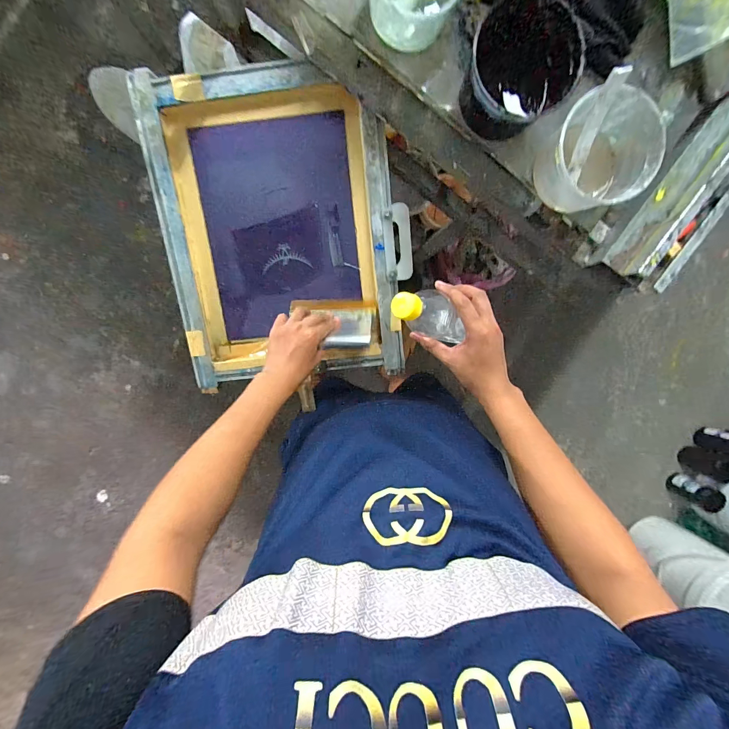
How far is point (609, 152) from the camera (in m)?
0.412
